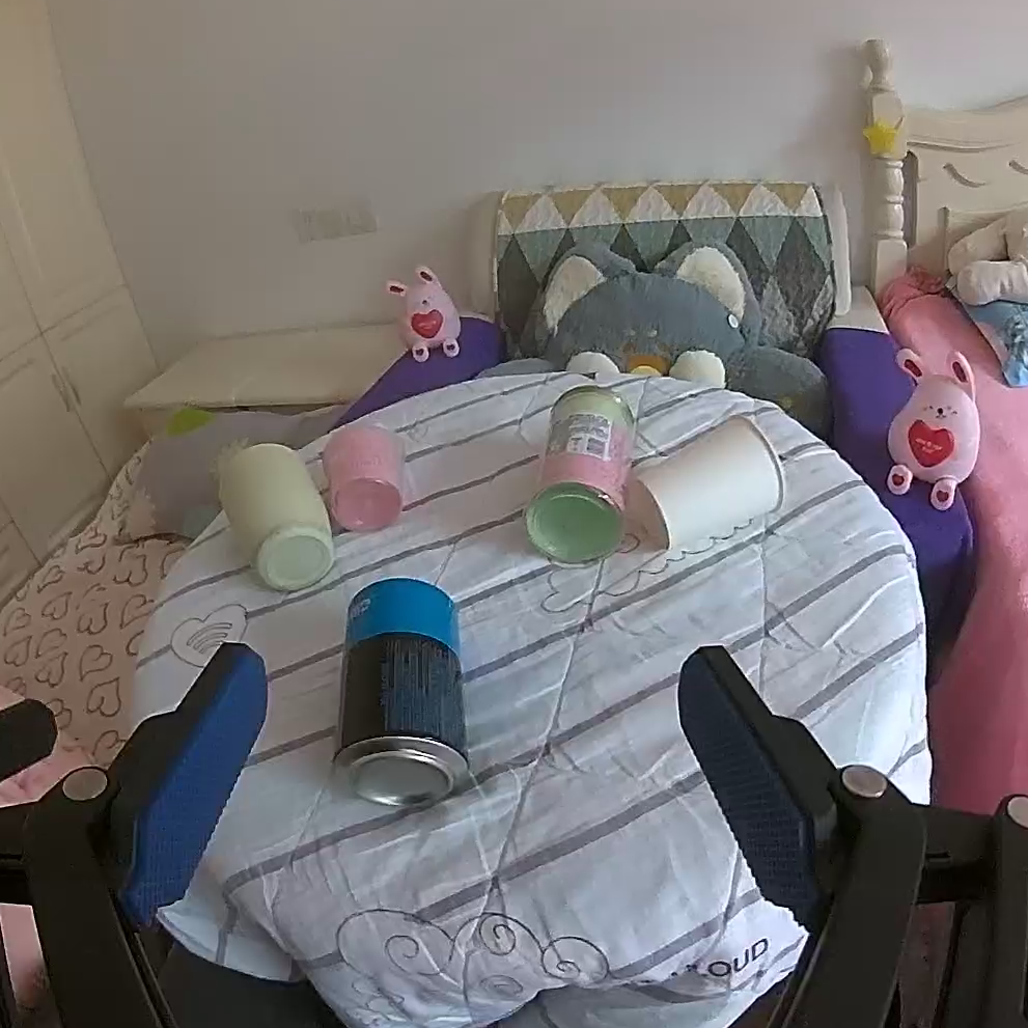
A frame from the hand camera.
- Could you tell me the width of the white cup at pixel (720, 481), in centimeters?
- I'd say 6.2 cm.
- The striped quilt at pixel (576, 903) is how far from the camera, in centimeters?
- Its depth is about 23.6 cm.
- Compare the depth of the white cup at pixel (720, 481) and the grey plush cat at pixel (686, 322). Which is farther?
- The grey plush cat is the more distant one.
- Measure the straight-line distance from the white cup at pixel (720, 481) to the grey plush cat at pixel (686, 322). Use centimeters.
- The distance is about 70.0 cm.
